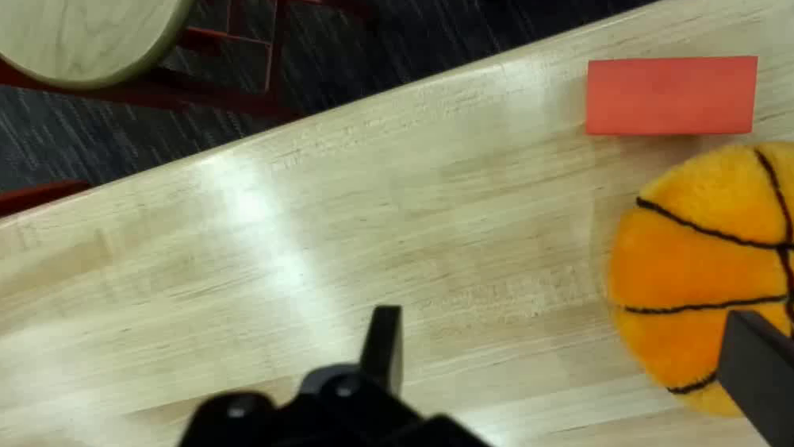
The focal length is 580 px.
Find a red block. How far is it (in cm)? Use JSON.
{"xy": [661, 96], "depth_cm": 29.1}
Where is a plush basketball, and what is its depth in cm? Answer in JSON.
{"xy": [763, 231], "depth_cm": 24.0}
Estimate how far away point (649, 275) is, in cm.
26.9
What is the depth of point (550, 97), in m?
0.336
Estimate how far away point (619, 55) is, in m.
0.326
